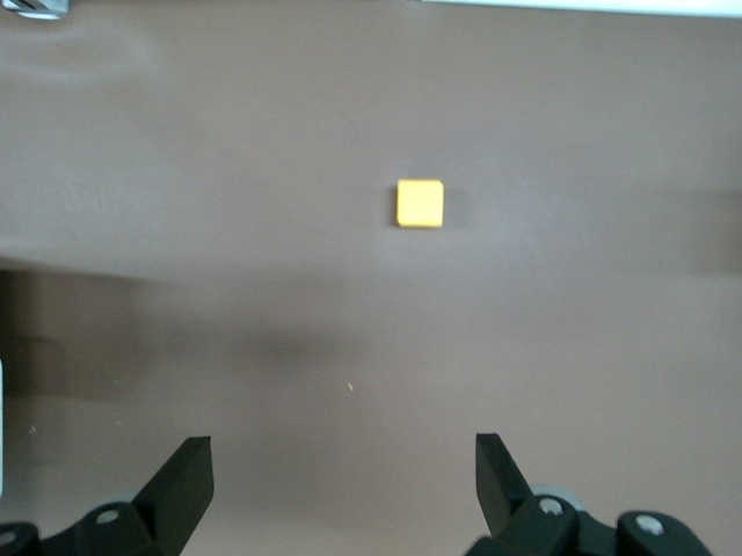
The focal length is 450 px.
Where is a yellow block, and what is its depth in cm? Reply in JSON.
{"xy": [419, 196], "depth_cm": 51.0}
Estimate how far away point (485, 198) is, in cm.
55.7
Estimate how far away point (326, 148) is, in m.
0.564
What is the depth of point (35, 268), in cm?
59.2
